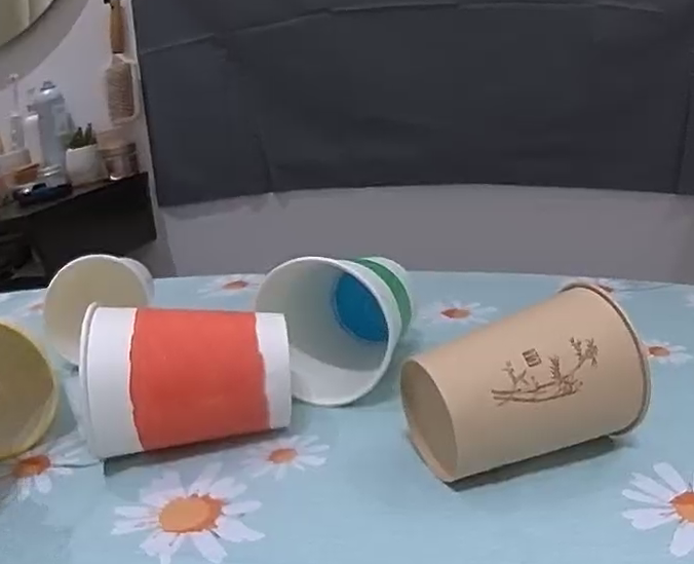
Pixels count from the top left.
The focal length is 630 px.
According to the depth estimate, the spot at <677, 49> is 87 centimetres from the camera.
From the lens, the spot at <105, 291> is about 39 centimetres away.
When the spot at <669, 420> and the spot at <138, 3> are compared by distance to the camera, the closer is the spot at <669, 420>.
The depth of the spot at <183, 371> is 26 centimetres.
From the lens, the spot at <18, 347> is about 29 centimetres away.
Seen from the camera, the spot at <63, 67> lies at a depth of 113 centimetres.
